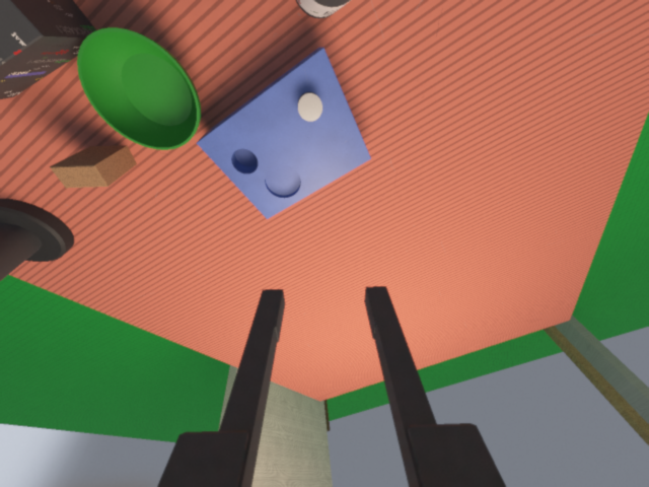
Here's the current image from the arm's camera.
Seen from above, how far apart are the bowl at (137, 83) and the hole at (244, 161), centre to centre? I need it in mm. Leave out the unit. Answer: 95
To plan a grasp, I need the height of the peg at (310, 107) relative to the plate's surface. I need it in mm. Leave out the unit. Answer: 11
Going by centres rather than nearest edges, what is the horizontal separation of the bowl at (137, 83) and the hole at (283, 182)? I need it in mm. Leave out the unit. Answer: 140
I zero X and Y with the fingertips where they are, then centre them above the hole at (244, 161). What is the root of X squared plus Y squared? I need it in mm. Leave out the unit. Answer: 66
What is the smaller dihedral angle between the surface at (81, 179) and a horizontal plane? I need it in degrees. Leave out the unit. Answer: 0
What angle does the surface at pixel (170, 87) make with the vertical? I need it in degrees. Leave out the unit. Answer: 90
